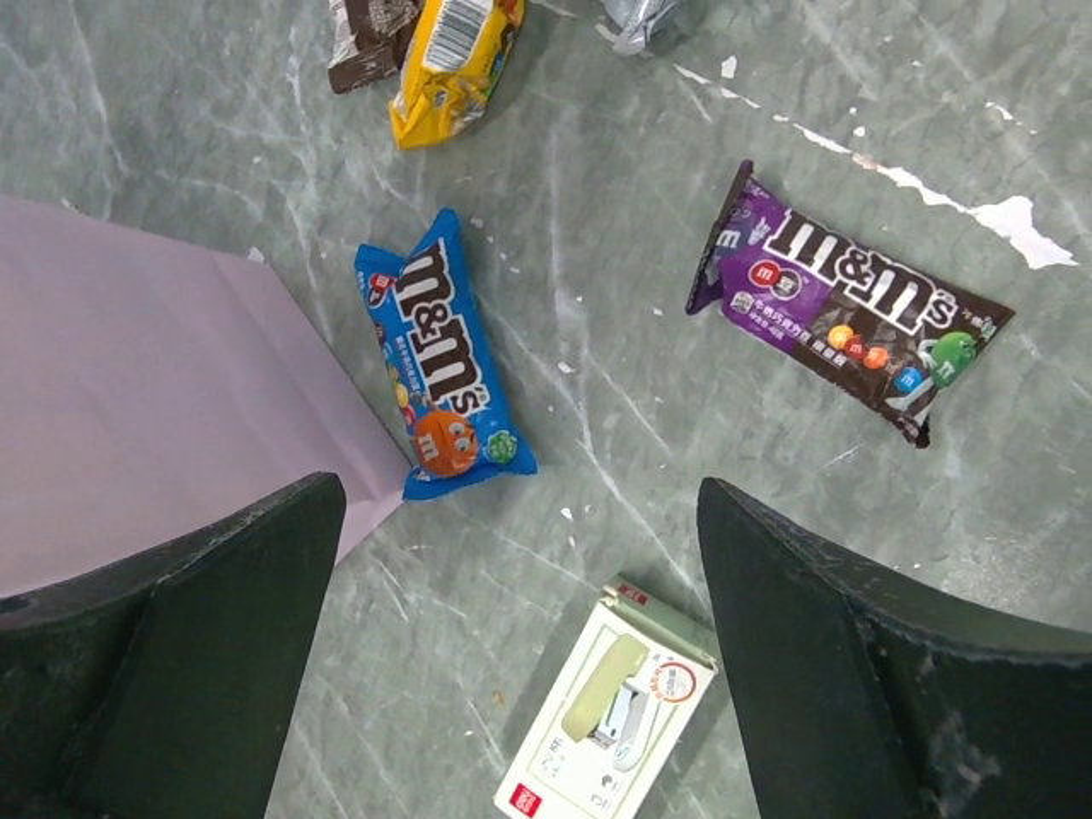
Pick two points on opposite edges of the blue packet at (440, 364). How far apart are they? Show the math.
Physical span ≈ 10.8 cm
Endpoints: (413, 254), (470, 484)
Span in pixels = √((470 - 413)² + (484 - 254)²) = 237 px
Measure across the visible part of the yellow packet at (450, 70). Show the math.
Physical span ≈ 4.0 cm
Endpoints: (406, 55), (494, 85)
Span in pixels = √((494 - 406)² + (85 - 55)²) = 93 px
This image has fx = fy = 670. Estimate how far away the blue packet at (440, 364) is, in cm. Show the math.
Depth = focal length · physical span / span in pixels = 670 · 10.8 / 237 = 30.5 cm
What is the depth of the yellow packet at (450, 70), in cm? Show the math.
Depth = focal length · physical span / span in pixels = 670 · 4.0 / 93 = 28.8 cm
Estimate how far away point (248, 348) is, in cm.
29.1
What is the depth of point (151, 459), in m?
0.21
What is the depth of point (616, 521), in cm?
30.4
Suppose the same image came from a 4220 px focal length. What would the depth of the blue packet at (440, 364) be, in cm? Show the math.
Depth = focal length · physical span / span in pixels = 4220 · 10.8 / 237 = 192.3 cm
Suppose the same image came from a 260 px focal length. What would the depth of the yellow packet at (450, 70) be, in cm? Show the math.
Depth = focal length · physical span / span in pixels = 260 · 4.0 / 93 = 11.2 cm
